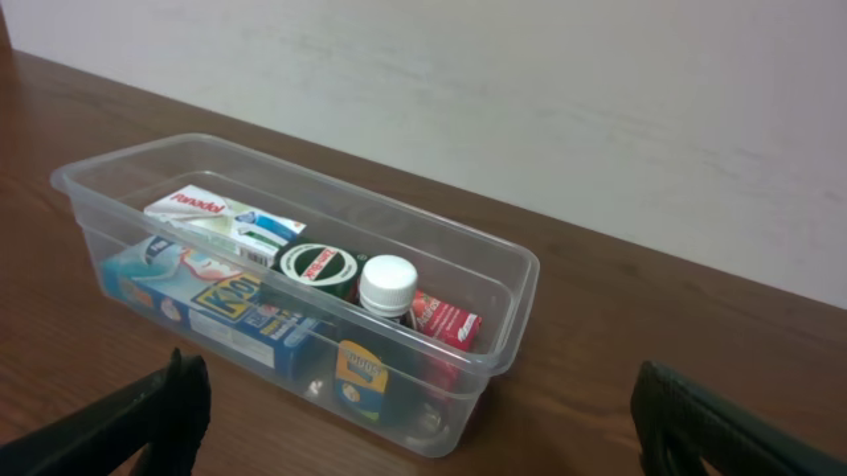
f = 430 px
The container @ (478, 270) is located 239 millimetres from the end effector's fingertips.
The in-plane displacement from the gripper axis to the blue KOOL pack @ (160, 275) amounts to 180 millimetres left and 76 millimetres down.
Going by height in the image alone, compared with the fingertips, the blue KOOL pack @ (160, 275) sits higher.
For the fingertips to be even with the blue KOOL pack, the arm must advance 183 millimetres.
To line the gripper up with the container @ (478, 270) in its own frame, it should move 43 millimetres right and 89 millimetres down.
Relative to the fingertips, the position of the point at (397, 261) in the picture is higher.
